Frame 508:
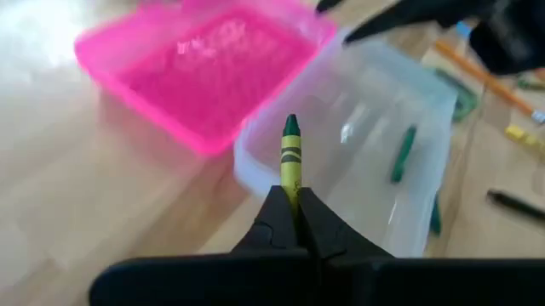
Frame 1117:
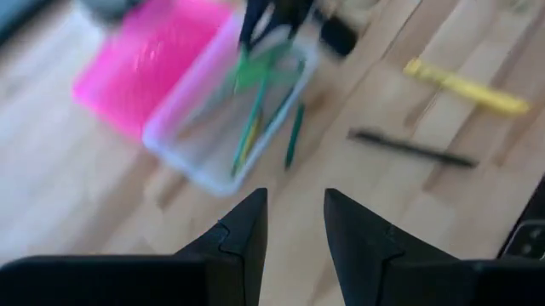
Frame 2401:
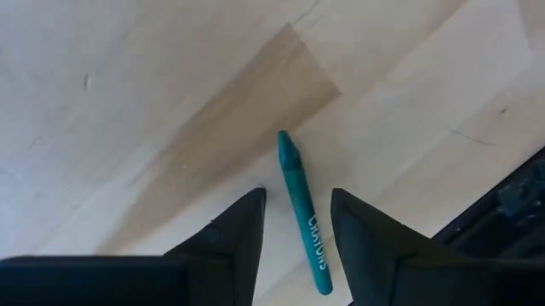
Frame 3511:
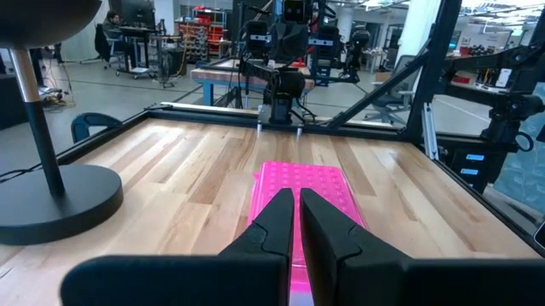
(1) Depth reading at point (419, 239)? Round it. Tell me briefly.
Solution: 38 centimetres or so.
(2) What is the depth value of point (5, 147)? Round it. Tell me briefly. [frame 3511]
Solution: That's 261 centimetres.
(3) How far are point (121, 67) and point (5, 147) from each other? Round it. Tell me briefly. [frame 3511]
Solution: Straight line: 259 centimetres.
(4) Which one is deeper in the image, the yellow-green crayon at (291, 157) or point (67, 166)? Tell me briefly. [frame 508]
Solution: Point (67, 166).
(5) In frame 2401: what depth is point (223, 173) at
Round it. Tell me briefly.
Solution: Close to 10 centimetres.
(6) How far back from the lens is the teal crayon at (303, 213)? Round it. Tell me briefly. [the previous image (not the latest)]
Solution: 11 centimetres or so.
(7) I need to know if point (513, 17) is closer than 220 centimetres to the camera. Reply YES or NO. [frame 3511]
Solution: NO.
